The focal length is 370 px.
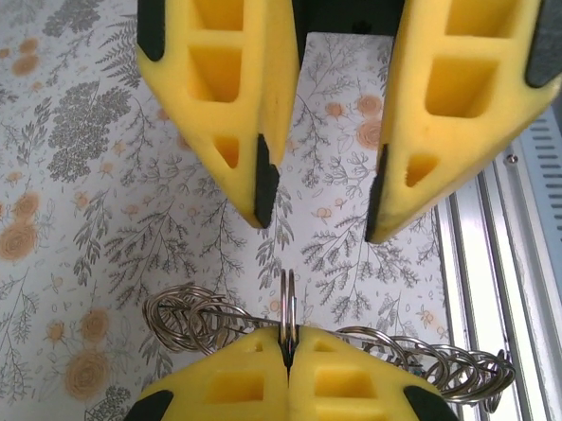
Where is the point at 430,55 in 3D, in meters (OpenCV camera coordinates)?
(0.026, -0.027, 0.063)

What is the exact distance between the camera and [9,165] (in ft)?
1.449

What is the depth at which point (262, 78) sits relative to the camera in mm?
68

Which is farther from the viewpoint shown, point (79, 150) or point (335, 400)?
point (79, 150)

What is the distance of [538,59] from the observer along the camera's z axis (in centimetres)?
6.0

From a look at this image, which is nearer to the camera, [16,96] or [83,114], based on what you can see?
[83,114]

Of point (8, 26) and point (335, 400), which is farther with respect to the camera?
point (8, 26)

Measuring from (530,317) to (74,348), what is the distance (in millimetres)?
396

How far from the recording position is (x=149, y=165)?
1.362 ft

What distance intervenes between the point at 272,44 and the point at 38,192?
1.448 ft

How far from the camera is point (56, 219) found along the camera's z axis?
39.8 cm

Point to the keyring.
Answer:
(193, 318)

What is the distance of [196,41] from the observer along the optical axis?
69 mm

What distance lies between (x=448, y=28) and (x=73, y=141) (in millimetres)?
474

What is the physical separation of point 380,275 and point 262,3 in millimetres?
294

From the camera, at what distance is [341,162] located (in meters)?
0.385

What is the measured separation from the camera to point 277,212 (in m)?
0.369

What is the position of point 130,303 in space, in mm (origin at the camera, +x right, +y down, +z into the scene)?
(-142, 88, 346)
